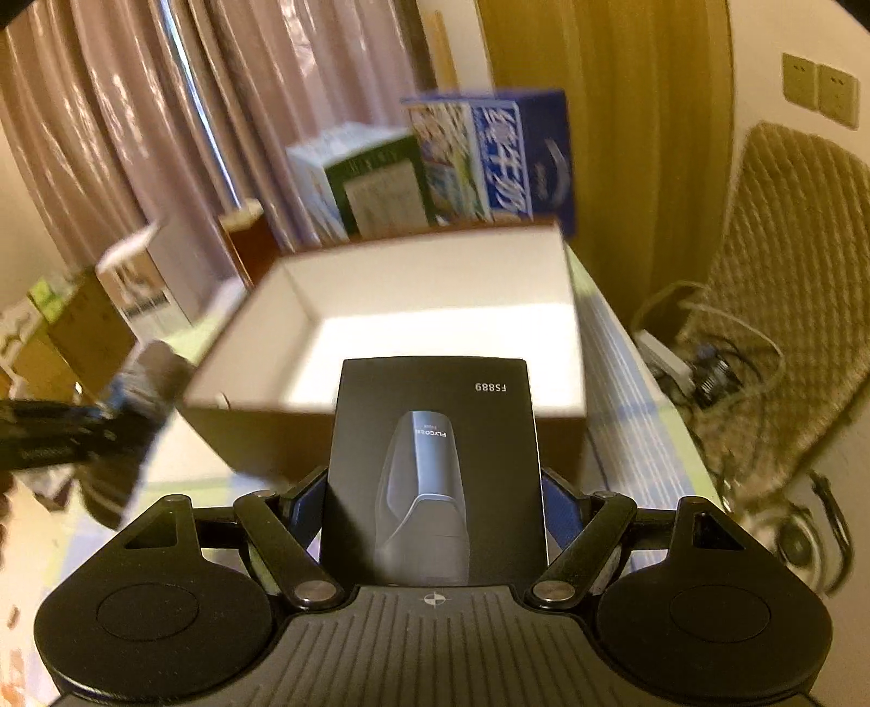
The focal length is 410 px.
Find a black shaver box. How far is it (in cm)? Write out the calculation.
Pixel: (433, 479)
Endpoints: (329, 469), (539, 475)
Span in the image = √((539 − 329)² + (475 − 469)²) = 210 px
Actual span ≈ 6.9 cm
Distance = focal length × actual span ÷ span in the image = 410 × 6.9 ÷ 210 = 13.5 cm
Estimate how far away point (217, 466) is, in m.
0.406
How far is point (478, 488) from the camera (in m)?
0.124
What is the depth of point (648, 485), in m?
0.292
